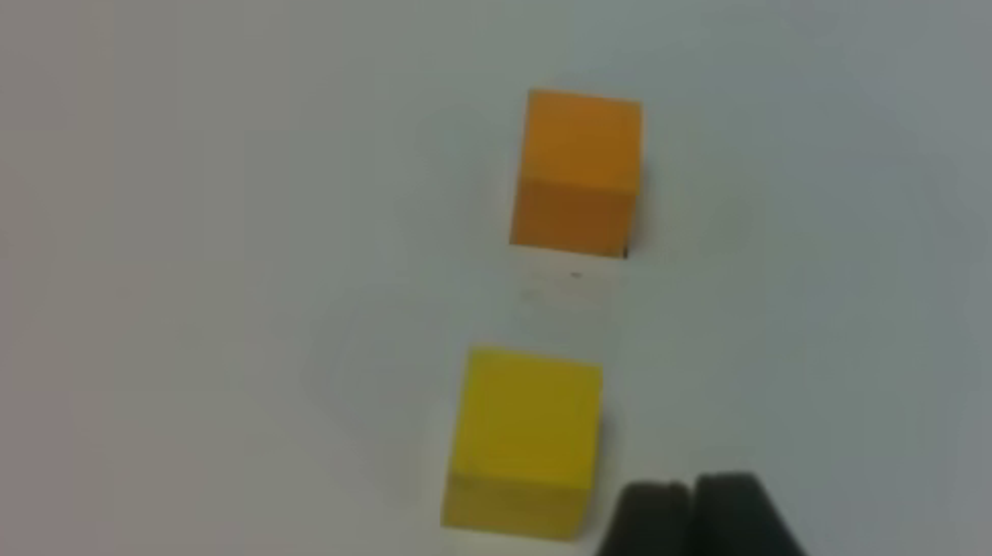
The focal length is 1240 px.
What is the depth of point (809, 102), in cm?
52.0
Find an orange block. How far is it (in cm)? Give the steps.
Pixel: (579, 176)
Edge pixels: (569, 249), (590, 96)
Size in the image = √((590 − 569)² + (249 − 96)²) = 154 px
Real size ≈ 5.5 cm
Depth = focal length × real size / size in the image = 1240 × 5.5 / 154 = 44.3 cm
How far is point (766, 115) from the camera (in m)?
0.51
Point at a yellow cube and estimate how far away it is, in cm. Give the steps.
Pixel: (524, 451)
Edge pixels: (511, 532), (540, 357)
Size in the image = √((540 − 511)² + (532 − 357)²) = 177 px
Real size ≈ 5.3 cm
Depth = focal length × real size / size in the image = 1240 × 5.3 / 177 = 37.1 cm
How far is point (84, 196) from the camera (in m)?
0.42
